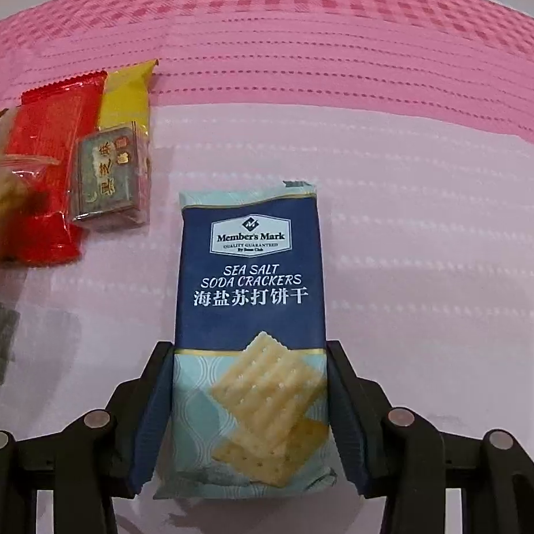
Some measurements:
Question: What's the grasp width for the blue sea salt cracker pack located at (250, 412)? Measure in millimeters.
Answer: I'd estimate 48mm.

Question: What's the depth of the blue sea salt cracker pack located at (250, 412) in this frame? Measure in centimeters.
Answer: 10cm or so.

